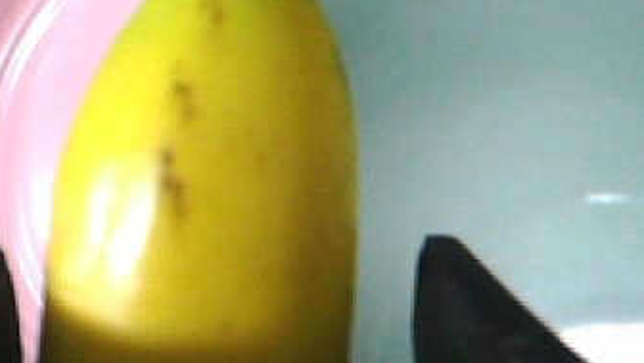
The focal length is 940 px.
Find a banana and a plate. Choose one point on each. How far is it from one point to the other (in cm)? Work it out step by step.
Banana: pixel (194, 352), depth ≈ 8.7 cm
Plate: pixel (41, 25), depth ≈ 39.4 cm
Gap in the image plane ≈ 7.7 cm
Depth gap = 39.4 - 8.7 = 30.7 cm
Total distance = √(gap in the image plane² + depth gap²) = √(7.7² + 30.7²) = 31.7 cm
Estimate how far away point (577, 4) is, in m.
0.177
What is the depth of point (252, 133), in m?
0.090
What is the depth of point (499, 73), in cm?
19.6
